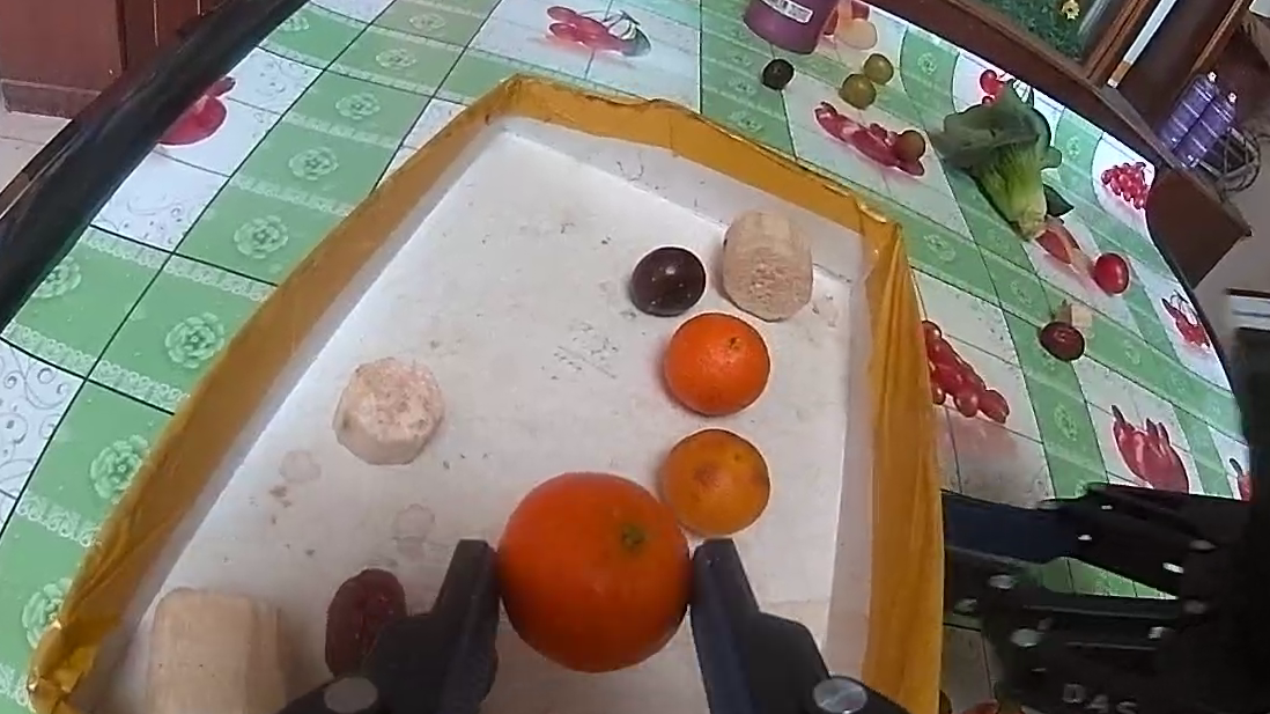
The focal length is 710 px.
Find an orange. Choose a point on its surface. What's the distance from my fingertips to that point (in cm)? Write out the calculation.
Where the fingertips would meet: pixel (588, 560), depth: about 13.1 cm
Orange: pixel (591, 552), depth: about 10.9 cm
Ahead = object depth - fingertip depth = 10.9 - 13.1 = -2.2 cm
Right of the fingertips: about 0.0 cm
Down from the fingertips: about -0.7 cm
Straight-line distance = sqrt(ahead^2 + right^2 + down^2) = sqrt((-2.2)^2 + 0.0^2 + (-0.7)^2) = 2.3 cm
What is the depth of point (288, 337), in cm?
18.8
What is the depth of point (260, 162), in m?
0.26
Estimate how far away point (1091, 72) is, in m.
1.15
